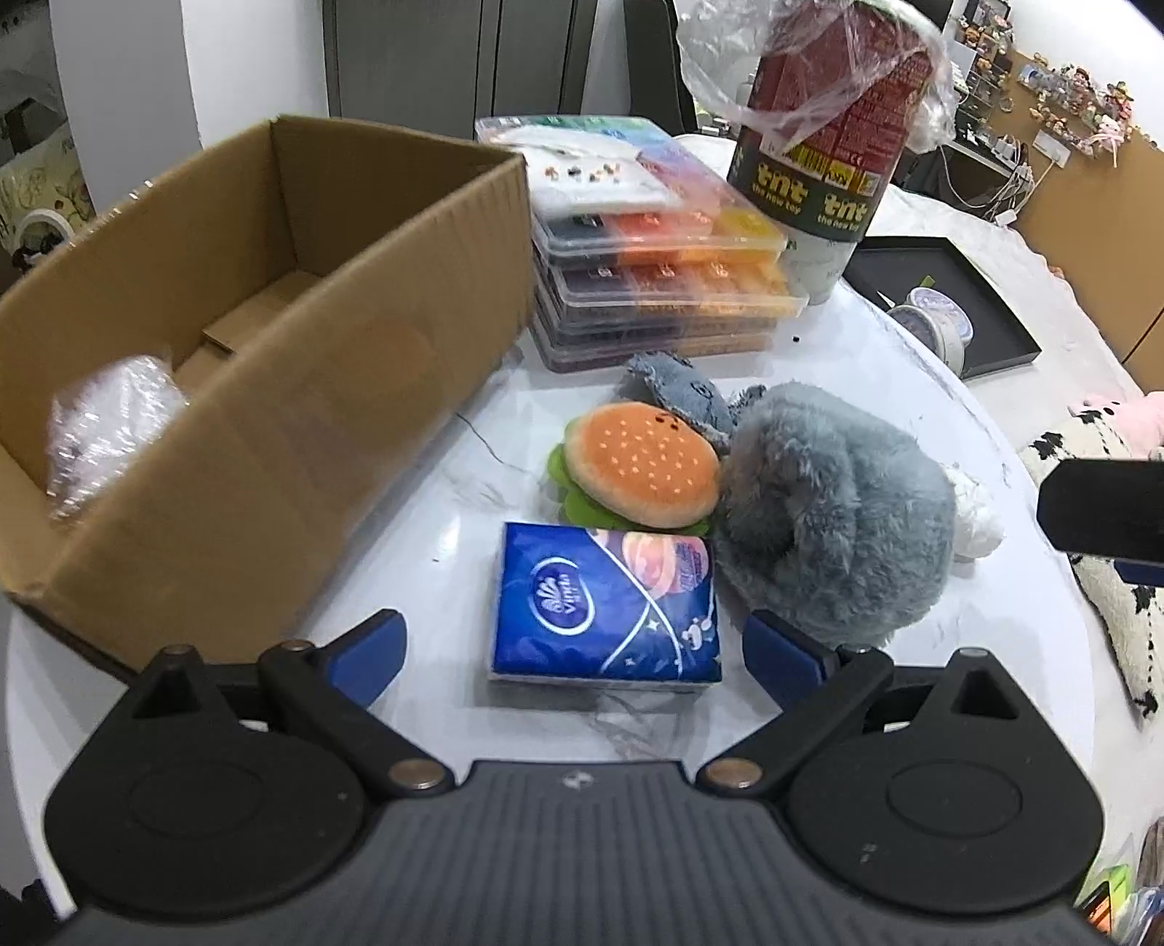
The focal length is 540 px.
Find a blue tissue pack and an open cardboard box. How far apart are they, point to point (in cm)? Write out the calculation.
Blue tissue pack: pixel (608, 605), depth ≈ 16.4 cm
Open cardboard box: pixel (241, 379), depth ≈ 10.0 cm
Difference across the image ≈ 10.2 cm
Depth difference = 16.4 - 10.0 = 6.4 cm
Straight-line distance = √(difference across the image² + depth difference²) = √(10.2² + 6.4²) = 12.0 cm
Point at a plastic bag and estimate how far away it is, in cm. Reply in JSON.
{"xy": [735, 54], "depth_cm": 20.4}
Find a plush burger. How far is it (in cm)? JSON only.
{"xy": [641, 466], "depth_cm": 18.6}
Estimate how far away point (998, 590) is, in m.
0.213
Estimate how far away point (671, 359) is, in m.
0.234
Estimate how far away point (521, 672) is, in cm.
15.3
